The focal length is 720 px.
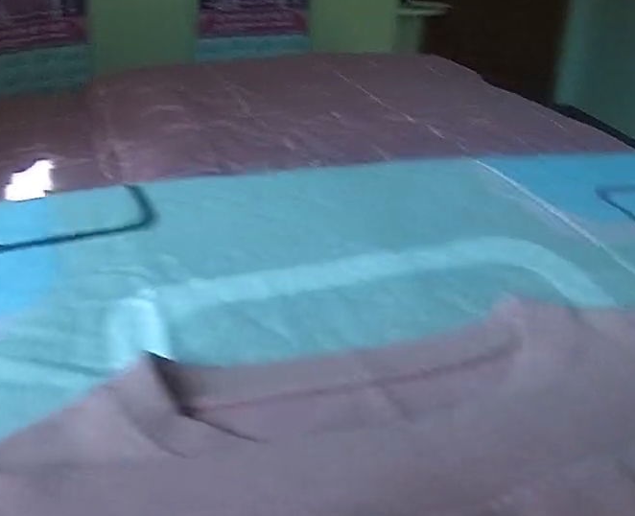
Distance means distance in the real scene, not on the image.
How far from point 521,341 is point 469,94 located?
1.357m

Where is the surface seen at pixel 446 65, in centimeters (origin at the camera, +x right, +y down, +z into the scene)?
(34.3, -53.0, 188.0)

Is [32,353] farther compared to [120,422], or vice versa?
[32,353]

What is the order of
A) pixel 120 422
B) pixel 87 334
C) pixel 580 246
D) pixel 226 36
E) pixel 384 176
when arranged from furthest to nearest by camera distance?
1. pixel 226 36
2. pixel 384 176
3. pixel 580 246
4. pixel 87 334
5. pixel 120 422

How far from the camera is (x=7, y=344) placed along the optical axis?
11.42 inches

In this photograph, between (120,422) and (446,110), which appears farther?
(446,110)

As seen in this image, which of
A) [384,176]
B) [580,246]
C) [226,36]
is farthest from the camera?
[226,36]

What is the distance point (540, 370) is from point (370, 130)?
41.21 inches

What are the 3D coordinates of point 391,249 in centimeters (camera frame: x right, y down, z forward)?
(4.0, -0.5, 38.7)

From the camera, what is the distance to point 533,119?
141.2cm

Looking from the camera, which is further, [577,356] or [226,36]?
[226,36]

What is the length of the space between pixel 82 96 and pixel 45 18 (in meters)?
0.642

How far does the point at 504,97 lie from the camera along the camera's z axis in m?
1.580

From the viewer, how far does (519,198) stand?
46.6 centimetres

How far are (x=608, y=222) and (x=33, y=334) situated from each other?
356 mm

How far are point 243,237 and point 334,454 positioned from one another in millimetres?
174

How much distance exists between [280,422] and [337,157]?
93.0cm

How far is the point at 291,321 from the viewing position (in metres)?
0.318

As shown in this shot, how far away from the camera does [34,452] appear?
0.747 feet

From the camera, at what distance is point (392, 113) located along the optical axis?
4.656 ft

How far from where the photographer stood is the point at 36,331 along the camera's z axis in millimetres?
300

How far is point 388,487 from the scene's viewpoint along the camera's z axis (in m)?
0.226

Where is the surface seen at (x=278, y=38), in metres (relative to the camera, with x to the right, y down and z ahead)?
(-0.132, -0.758, 2.383)
